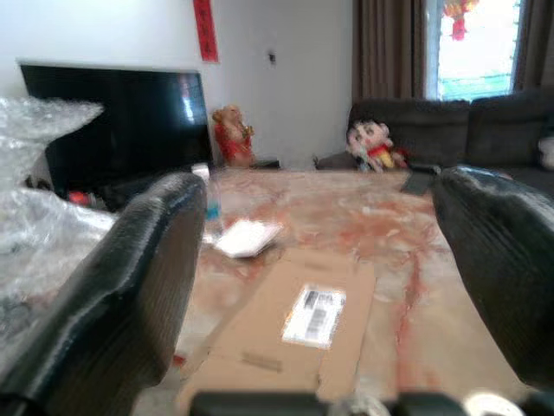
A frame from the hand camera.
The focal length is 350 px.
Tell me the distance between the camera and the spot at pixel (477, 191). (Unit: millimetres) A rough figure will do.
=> 78 millimeters
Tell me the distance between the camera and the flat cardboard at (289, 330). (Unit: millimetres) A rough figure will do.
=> 361 millimeters
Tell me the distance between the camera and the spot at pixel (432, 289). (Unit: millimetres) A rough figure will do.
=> 427 millimeters
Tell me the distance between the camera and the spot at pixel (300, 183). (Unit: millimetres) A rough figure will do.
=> 1031 millimeters
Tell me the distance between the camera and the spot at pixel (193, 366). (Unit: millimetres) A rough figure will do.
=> 322 millimeters
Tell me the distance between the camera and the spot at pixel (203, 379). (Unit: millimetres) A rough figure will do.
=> 304 millimeters
